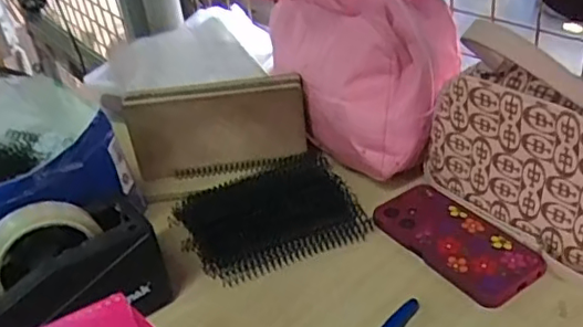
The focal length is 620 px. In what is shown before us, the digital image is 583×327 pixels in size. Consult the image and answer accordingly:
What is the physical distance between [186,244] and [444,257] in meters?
0.260

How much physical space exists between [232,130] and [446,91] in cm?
25.6

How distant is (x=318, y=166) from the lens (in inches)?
28.05

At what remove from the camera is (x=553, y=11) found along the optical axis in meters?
0.668

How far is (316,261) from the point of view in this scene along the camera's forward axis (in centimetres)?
61.7

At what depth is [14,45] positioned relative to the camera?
2272 millimetres

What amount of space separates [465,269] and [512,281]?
0.043 metres

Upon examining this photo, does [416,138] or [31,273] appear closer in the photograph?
[31,273]

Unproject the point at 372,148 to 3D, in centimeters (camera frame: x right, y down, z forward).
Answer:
(8.9, -1.6, 67.6)

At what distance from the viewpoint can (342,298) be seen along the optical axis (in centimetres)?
57.6

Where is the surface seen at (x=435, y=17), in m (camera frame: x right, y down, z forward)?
(0.155, -0.158, 0.657)

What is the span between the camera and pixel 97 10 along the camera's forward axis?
4.764ft

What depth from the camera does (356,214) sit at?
65.6 centimetres

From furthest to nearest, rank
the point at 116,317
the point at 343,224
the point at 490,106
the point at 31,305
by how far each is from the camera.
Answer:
the point at 343,224, the point at 490,106, the point at 31,305, the point at 116,317

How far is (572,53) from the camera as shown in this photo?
2.109 ft

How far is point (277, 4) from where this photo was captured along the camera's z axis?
2.423ft

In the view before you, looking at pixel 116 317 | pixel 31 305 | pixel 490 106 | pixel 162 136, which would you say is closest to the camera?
pixel 116 317

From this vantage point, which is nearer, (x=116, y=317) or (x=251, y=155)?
(x=116, y=317)

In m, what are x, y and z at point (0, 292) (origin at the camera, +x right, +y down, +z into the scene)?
(-0.232, 0.103, 0.521)

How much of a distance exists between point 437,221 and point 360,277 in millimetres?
106

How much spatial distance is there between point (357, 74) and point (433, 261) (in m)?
0.212

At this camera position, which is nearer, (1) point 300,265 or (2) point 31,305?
(2) point 31,305

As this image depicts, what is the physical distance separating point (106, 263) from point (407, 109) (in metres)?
0.339
